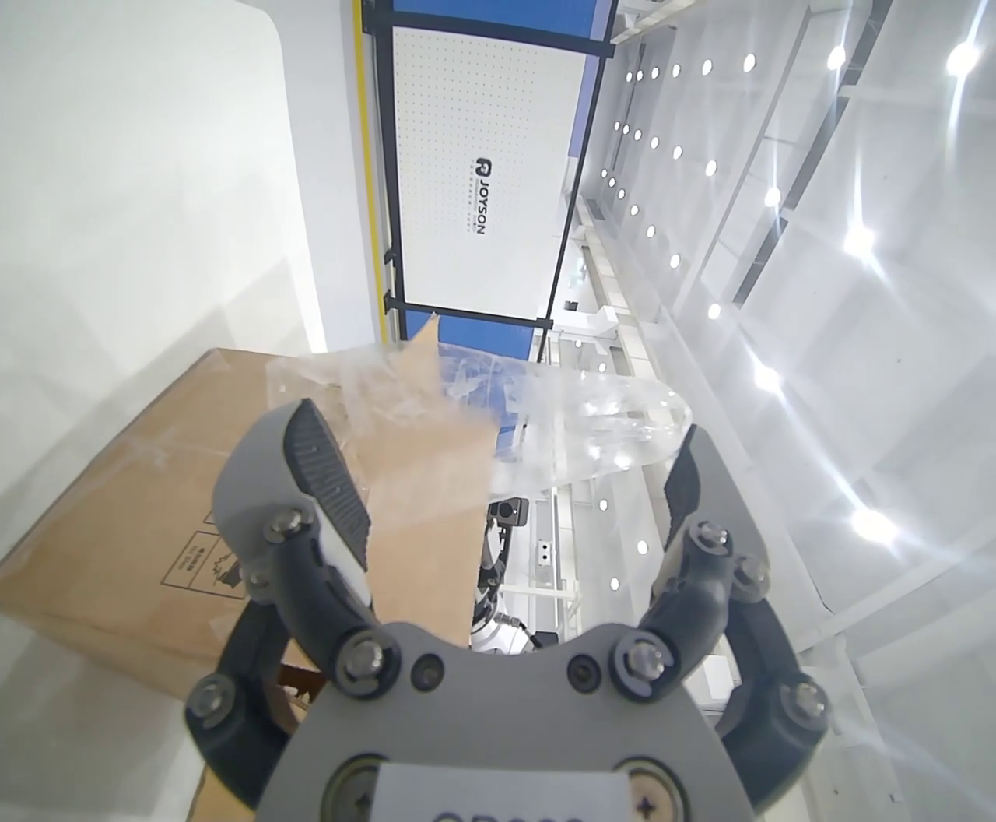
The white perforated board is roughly 930 millimetres across.
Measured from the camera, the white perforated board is 1847 millimetres away.
